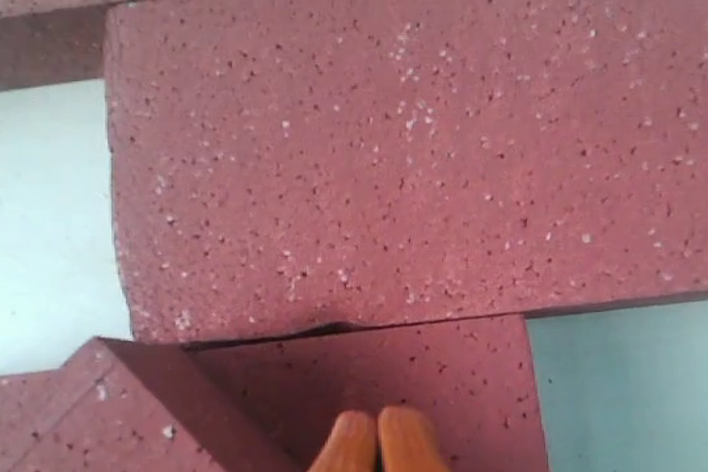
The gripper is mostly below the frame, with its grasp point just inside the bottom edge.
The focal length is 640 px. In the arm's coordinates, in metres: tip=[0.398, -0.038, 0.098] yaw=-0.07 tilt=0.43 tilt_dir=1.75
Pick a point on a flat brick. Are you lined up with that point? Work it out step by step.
Flat brick: at (412, 374)
Where the gripper would land: (404, 409)
Gap right in the image ~ 0.002 m
Gap up in the image ~ 0.010 m
Image right, in the arm's axes = (cos(yaw), sin(yaw)) = (cos(-0.07), sin(-0.07)) = (0.998, -0.070)
Image up, in the arm's axes = (-sin(yaw), cos(yaw)) = (0.070, 0.998)
Move = gap right * image right + gap up * image up = 0.002 * (0.998, -0.070) + 0.010 * (0.070, 0.998) = (0.003, 0.010) m
Goal = tip + move = (0.398, -0.038) + (0.003, 0.010) = (0.401, -0.028) m
Distance to move = sqrt(0.003**2 + 0.010**2) = 0.010 m
Lined up (within 0.02 m)? 0.010 < 0.02, so yes
